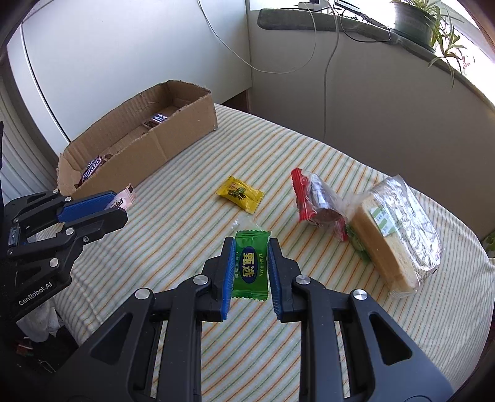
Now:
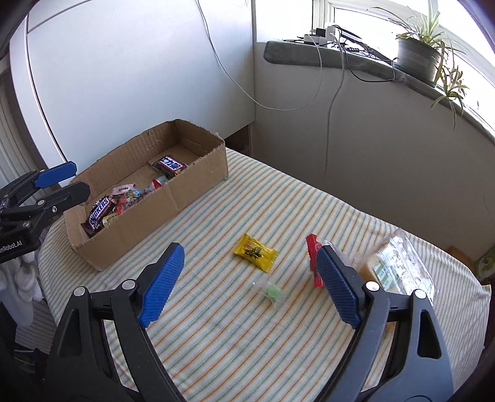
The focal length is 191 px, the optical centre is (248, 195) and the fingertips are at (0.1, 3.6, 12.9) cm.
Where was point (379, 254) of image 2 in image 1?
[376, 195]
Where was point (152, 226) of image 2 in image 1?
[141, 175]
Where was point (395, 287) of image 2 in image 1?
[396, 233]
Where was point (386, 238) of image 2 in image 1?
[383, 181]
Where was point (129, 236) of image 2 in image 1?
[116, 185]
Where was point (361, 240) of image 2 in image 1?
[357, 186]
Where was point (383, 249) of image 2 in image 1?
[379, 189]
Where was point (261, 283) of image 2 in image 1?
[245, 225]
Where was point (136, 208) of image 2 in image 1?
[121, 155]
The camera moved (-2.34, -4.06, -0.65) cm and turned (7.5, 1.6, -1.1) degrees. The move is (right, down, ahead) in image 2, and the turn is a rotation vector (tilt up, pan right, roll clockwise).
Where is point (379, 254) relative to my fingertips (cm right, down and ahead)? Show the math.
Match in image 1: (376, 195)
Lens distortion: too large to triangulate
Depth: about 16.3 cm
Right of the camera: about 14.2 cm
Down from the camera: about 6.4 cm
Offset = (right, down, depth) - fingertips = (14.2, 6.4, 16.3) - (0.1, 3.6, 12.9) = (14.1, 2.8, 3.4) cm
Would the fingertips close on that exact spot? no
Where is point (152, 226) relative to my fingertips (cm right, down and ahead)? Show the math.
Match in image 1: (141, 175)
Lens distortion: too large to triangulate
Depth: about 22.6 cm
Right of the camera: about -12.7 cm
Down from the camera: about 4.1 cm
Offset = (right, down, depth) - fingertips = (-12.7, 4.1, 22.6) - (0.1, 3.6, 12.9) = (-12.8, 0.5, 9.7) cm
Would the fingertips close on that exact spot? no
